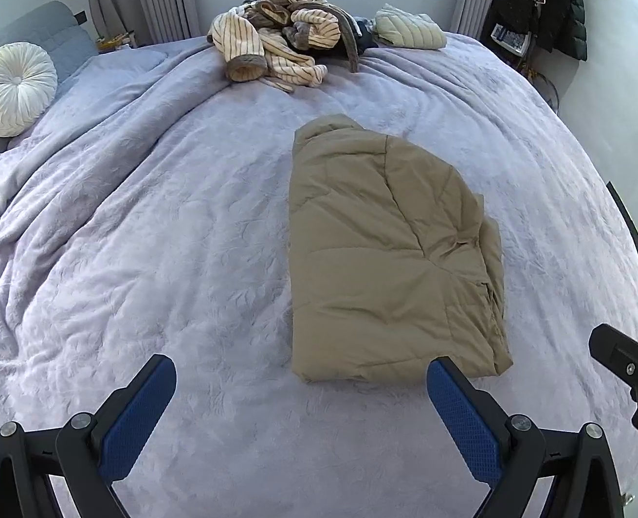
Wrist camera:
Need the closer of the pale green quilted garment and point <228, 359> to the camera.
Point <228, 359>

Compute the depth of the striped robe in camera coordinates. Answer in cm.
About 72.5cm

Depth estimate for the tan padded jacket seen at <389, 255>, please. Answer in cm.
About 31.4cm

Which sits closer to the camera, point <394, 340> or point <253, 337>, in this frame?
Point <394, 340>

